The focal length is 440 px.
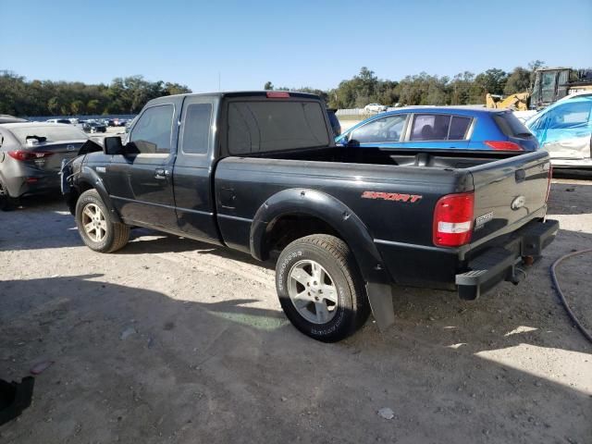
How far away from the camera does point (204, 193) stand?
13.1ft

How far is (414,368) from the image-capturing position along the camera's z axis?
9.96 ft

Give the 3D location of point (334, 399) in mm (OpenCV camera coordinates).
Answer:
(238, 1100, 2734)

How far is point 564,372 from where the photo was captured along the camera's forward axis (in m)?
2.92

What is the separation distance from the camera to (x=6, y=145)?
26.0ft

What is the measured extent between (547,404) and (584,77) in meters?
20.6

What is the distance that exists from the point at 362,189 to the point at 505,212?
1.03 metres

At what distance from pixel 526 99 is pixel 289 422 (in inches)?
868

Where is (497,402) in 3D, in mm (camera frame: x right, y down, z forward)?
(1209, 1087, 2646)

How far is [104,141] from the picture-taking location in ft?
15.8

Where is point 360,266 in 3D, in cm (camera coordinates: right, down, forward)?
(44, 31, 301)

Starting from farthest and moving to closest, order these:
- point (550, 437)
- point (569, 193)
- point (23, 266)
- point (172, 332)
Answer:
point (569, 193) > point (23, 266) > point (172, 332) > point (550, 437)

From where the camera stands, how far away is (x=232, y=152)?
4.02 m

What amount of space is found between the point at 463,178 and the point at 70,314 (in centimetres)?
347

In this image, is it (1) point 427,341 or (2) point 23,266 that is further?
(2) point 23,266

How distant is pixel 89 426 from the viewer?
2.56 m

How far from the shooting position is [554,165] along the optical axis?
9.55 meters

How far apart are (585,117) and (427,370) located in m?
8.70

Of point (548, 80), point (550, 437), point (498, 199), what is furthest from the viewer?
point (548, 80)

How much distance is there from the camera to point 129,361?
321 centimetres

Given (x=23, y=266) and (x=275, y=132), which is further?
(x=23, y=266)

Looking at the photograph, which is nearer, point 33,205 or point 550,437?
point 550,437

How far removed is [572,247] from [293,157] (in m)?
3.57
